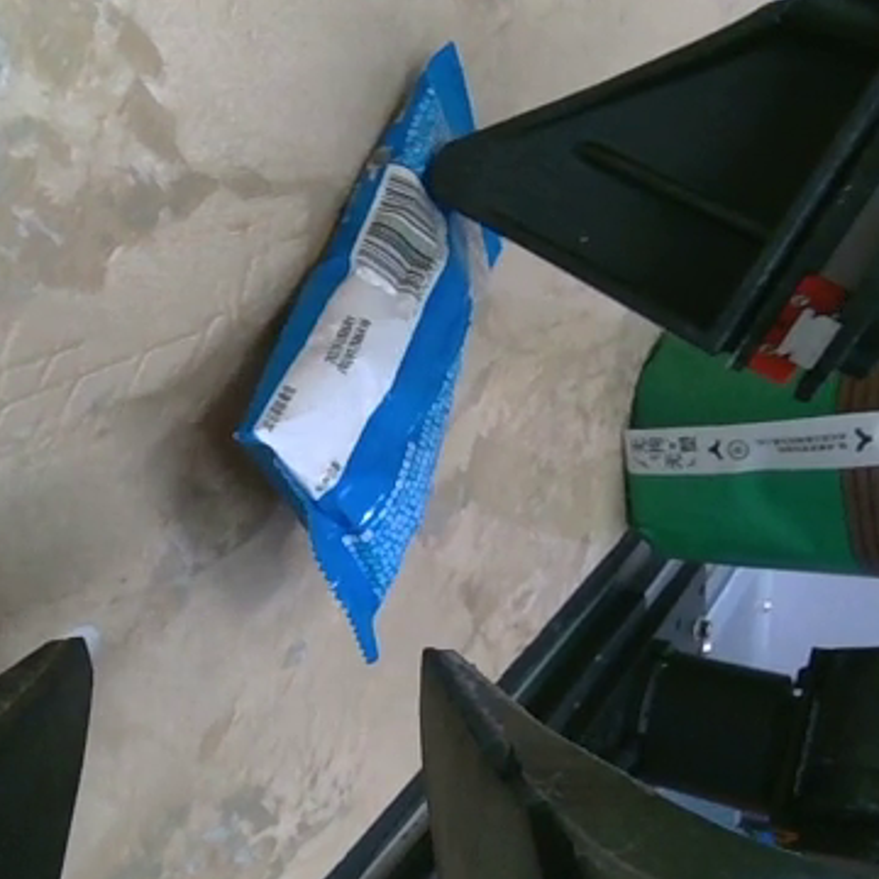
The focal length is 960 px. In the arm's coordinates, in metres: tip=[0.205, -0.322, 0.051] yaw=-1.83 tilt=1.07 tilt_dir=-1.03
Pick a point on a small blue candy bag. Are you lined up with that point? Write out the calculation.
Small blue candy bag: pixel (350, 408)
Going straight down, the gripper lands at: (77, 619)
Gap right in the picture ≈ 0.048 m
Gap up in the picture ≈ 0.037 m
Picture right, in the arm's axes = (cos(yaw), sin(yaw)) = (cos(-1.83), sin(-1.83)) = (-0.256, -0.967)
Picture up, in the arm's axes = (-sin(yaw), cos(yaw)) = (0.967, -0.256)
Move = gap right * picture right + gap up * picture up = 0.048 * (-0.256, -0.967) + 0.037 * (0.967, -0.256) = (0.023, -0.056) m
Goal = tip + move = (0.205, -0.322) + (0.023, -0.056) = (0.228, -0.378) m
Length of the move = sqrt(0.023^2 + (-0.056)^2) = 0.061 m
Lined up (within 0.02 m)? 0.061 >= 0.02, so no
